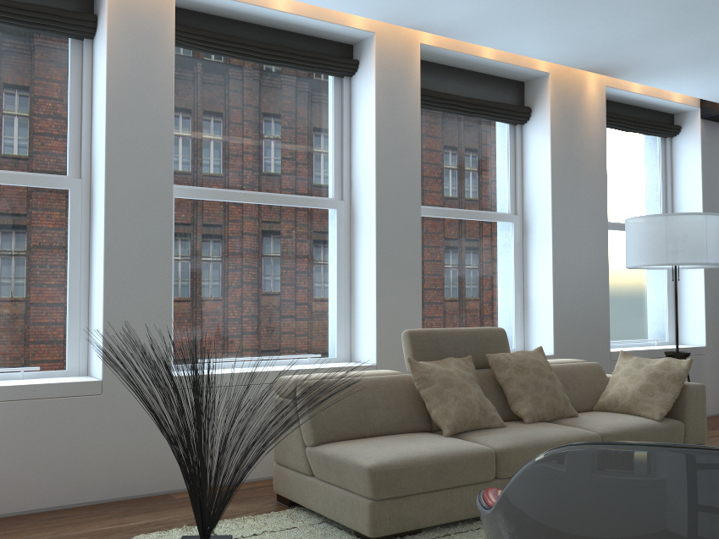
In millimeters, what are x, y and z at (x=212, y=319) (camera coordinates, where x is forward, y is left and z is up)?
(4888, 960, -325)

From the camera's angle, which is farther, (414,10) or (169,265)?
(414,10)

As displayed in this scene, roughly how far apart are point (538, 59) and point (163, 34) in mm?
3153

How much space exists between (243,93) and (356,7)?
958 millimetres

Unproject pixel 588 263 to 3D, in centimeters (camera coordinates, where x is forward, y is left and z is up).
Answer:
(638, -194, 5)

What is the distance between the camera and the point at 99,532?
11.8 ft

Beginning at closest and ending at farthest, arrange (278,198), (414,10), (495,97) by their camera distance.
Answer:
1. (414,10)
2. (278,198)
3. (495,97)

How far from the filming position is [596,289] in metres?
6.43

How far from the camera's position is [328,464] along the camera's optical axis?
12.1 ft

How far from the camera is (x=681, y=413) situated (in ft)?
15.4

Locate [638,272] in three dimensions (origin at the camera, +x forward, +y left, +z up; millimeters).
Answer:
(7273, -2700, -33)

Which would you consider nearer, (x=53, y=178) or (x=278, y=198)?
(x=53, y=178)

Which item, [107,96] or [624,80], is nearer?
[107,96]

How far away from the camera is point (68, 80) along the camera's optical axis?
4489 mm

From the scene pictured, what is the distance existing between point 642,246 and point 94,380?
3805mm

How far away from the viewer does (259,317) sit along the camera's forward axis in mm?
5074

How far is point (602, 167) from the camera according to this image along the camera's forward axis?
6.53 m

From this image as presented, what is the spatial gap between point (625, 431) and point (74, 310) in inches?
129

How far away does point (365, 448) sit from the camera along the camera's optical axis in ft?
12.0

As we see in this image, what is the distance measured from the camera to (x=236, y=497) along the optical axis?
4253mm

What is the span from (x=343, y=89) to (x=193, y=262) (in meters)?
1.74

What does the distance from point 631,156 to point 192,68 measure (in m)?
4.46

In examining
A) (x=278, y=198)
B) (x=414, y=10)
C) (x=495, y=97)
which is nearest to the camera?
(x=414, y=10)
